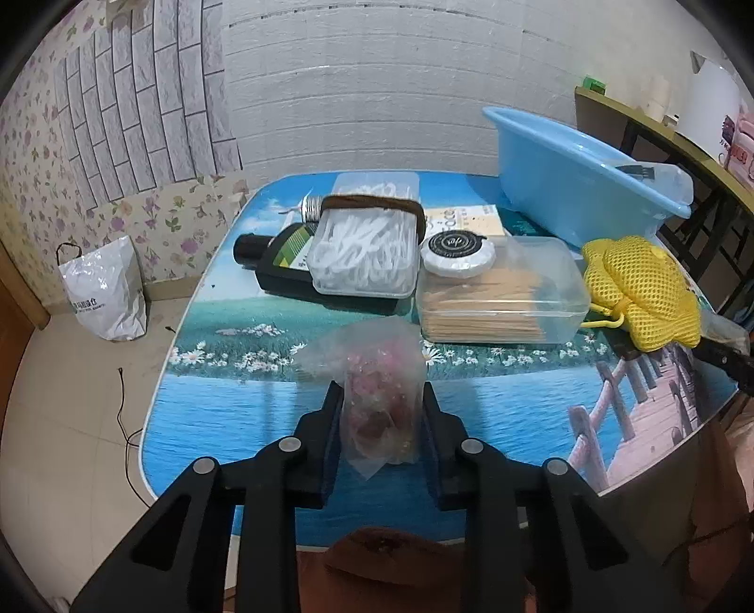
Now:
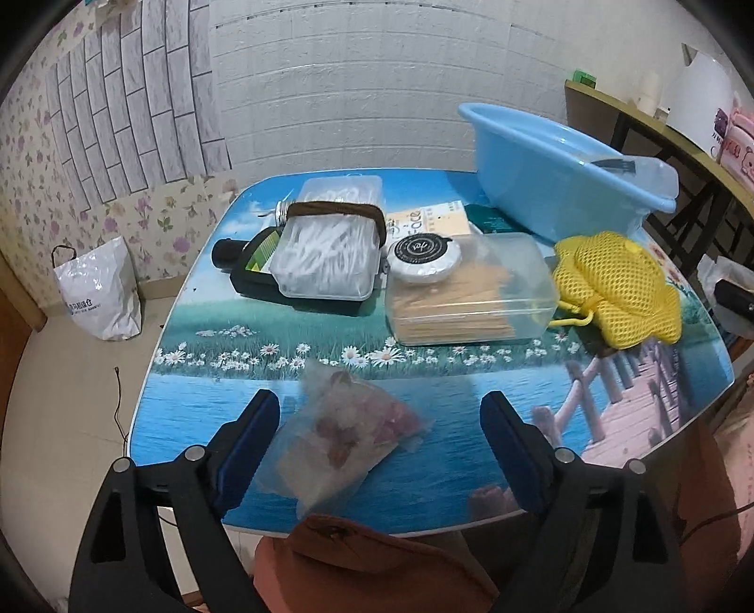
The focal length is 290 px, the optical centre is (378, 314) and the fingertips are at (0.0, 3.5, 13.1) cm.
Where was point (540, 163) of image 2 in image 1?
[565, 167]
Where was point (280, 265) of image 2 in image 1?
[316, 259]
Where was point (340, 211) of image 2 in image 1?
[380, 206]
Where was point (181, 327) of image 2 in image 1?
[199, 325]
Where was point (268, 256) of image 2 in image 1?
[297, 251]
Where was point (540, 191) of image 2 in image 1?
[565, 195]
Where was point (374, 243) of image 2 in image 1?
[416, 238]
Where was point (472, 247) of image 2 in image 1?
[504, 249]
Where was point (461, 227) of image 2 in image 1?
[494, 228]
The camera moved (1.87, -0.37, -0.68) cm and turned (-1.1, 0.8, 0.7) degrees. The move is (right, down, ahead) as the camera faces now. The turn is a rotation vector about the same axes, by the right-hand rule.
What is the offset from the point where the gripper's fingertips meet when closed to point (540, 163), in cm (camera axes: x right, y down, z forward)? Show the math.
Same point in image 1: (565, 167)
Lens distortion: too large to triangulate
Estimated depth ~ 17.1 cm
Right of the camera ~ 12.2 cm
Down from the camera ~ -11.4 cm
Offset = (right, down, depth) - fingertips = (12.2, -11.4, 17.1) - (0.0, 3.5, 13.1) = (12.2, -14.9, 4.0) cm
Between the fingers? no
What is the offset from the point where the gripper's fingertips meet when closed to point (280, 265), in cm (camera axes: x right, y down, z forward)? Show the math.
Same point in image 1: (316, 259)
Lens distortion: too large to triangulate
Estimated depth ~ 14.3 cm
Right of the camera ~ -5.1 cm
Down from the camera ~ -2.6 cm
Offset = (right, down, depth) - fingertips = (-5.1, -2.6, 14.3) - (0.0, 3.5, 13.1) = (-5.1, -6.1, 1.2) cm
Between the fingers? no
